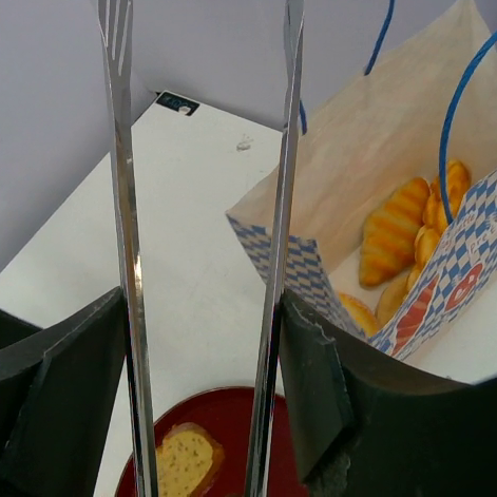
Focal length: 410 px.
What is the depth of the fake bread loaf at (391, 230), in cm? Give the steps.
Actual size ≈ 13.2 cm
Edge pixels: (378, 283), (403, 184)
Size in the image = √((403 − 378)² + (283 − 184)²) = 102 px
Depth = focal length × actual size / size in the image = 410 × 13.2 / 102 = 53.1 cm
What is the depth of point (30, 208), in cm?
82.7
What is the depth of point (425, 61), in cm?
37.0
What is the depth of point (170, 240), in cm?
68.5
